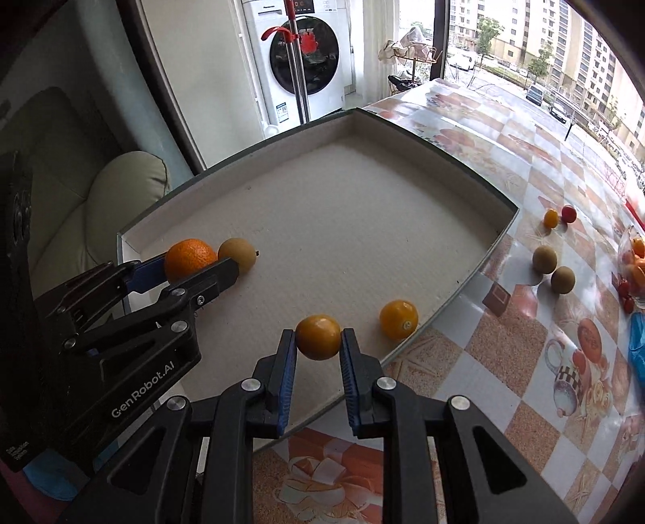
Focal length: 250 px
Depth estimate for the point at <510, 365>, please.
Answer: 127 millimetres
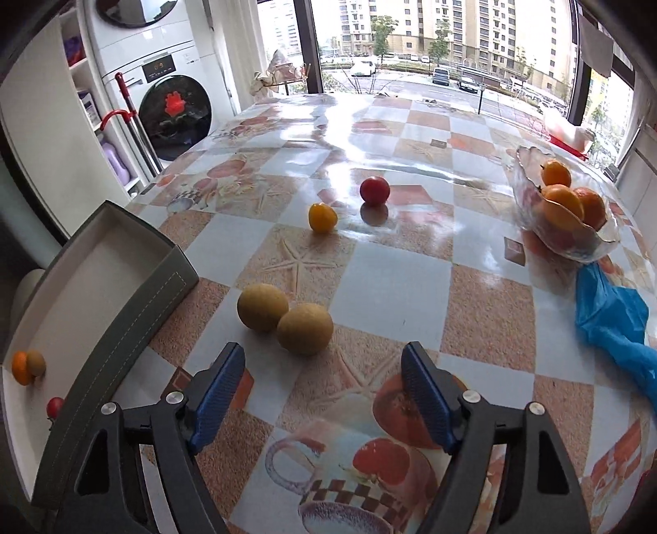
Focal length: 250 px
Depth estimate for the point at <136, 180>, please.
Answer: 904 millimetres
